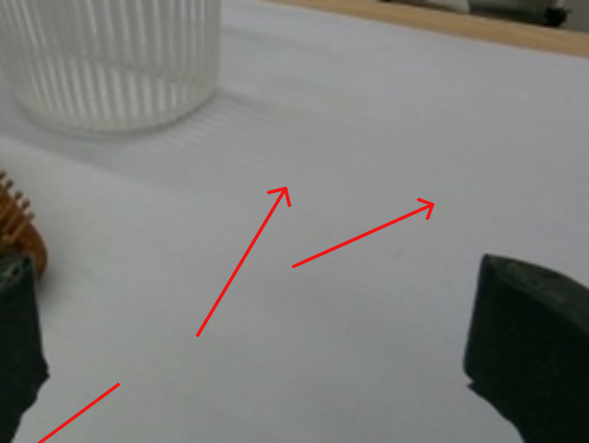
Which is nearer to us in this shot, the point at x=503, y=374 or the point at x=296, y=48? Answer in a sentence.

The point at x=503, y=374 is in front.

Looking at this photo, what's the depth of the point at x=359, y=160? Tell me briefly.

Depth: 0.274 m.

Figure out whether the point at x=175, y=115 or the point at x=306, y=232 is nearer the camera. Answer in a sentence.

It looks like the point at x=306, y=232 is nearer.

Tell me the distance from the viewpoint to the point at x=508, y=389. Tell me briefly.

Roughly 0.095 m.

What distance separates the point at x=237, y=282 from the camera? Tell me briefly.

Roughly 0.208 m.

